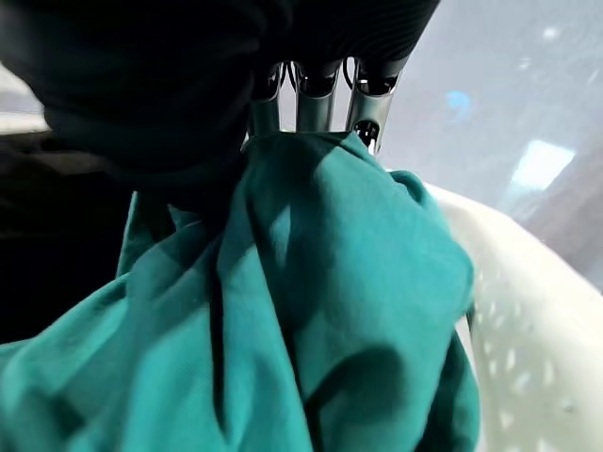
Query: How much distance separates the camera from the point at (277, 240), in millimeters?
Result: 70
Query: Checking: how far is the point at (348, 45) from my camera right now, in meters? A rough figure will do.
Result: 0.07
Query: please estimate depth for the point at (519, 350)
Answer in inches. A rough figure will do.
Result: 4
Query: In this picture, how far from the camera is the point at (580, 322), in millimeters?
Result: 102
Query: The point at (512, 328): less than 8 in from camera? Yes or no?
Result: yes
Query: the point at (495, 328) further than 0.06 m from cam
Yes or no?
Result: yes
